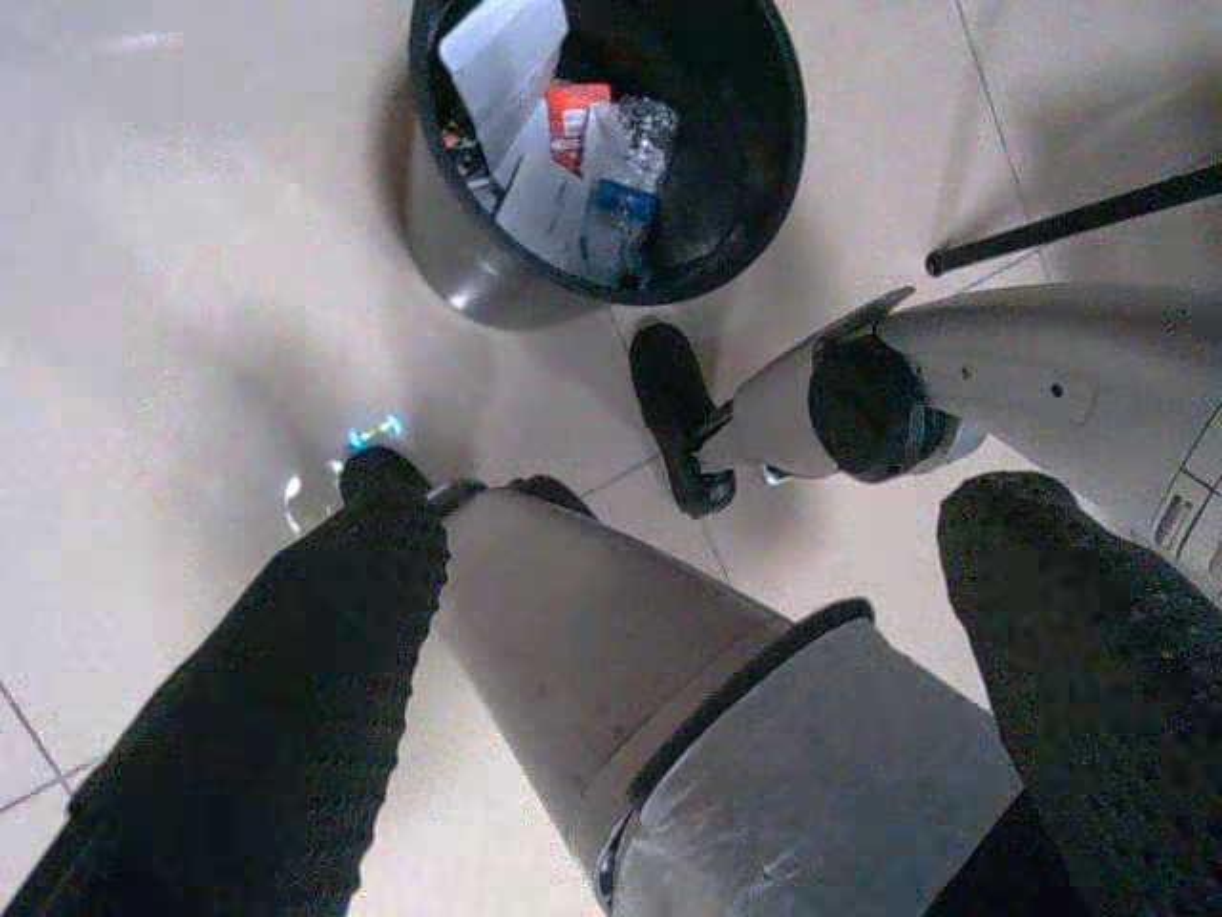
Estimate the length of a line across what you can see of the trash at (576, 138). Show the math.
Actual size ≈ 7.2 cm
Edge pixels: (574, 174), (579, 85)
Size in the image = √((579 - 574)² + (174 - 85)²) = 89 px
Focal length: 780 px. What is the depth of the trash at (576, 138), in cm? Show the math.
Distance from the camera = focal length · actual size / size in the image = 780 · 7.2 / 89 = 63.1 cm
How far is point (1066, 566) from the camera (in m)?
0.075
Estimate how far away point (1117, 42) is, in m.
0.927
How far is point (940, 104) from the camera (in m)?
0.849
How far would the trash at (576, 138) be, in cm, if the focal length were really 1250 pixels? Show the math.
Distance from the camera = focal length · actual size / size in the image = 1250 · 7.2 / 89 = 101.1 cm
